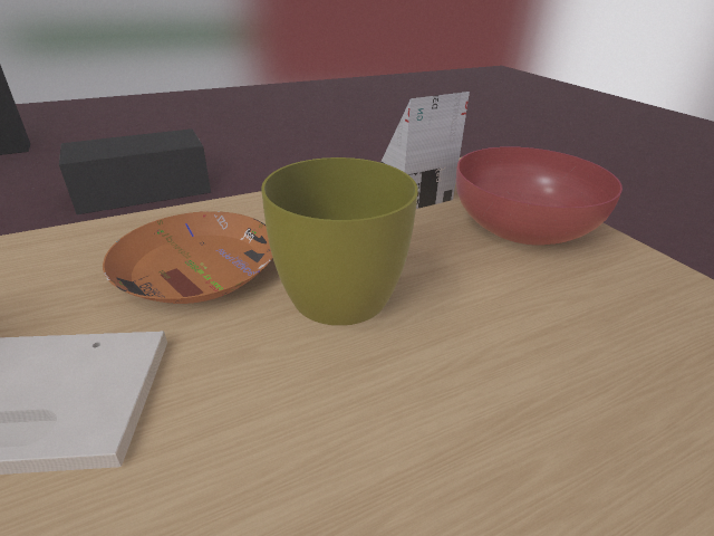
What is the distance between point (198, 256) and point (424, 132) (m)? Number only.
0.246
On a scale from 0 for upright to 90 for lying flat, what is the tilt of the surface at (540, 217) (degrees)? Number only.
5
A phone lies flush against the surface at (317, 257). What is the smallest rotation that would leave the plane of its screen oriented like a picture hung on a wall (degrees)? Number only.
3
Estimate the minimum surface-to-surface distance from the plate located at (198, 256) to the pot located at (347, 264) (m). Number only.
0.015
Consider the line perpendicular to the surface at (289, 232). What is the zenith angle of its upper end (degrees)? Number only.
89
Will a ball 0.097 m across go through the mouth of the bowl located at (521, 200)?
yes
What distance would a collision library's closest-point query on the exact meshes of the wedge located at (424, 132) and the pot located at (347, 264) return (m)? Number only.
0.105
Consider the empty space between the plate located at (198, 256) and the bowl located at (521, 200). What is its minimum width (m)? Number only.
0.180
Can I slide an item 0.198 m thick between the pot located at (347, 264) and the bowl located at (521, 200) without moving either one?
no
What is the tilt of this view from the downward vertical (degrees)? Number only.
56
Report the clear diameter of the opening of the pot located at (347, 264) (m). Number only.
0.103
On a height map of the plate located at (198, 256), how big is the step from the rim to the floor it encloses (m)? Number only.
0.017
